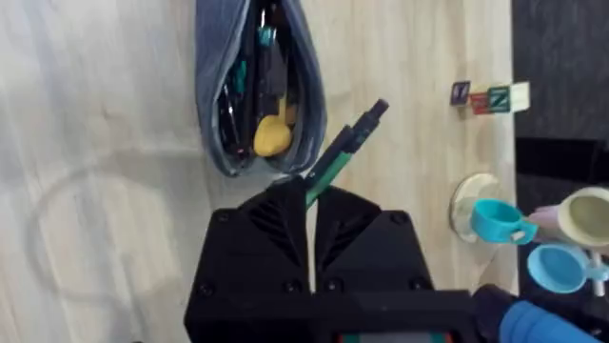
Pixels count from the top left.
What is the depth value of the green pen @ (340,151)?
185 mm
Which one is less deep in the scene, the spot at (53,203) or the spot at (485,115)?
The spot at (53,203)
Which is the closer of the two, the spot at (51,265) or the spot at (240,30)?
The spot at (240,30)
How far does the green pen @ (340,151) sit from the spot at (53,203)?
278 mm
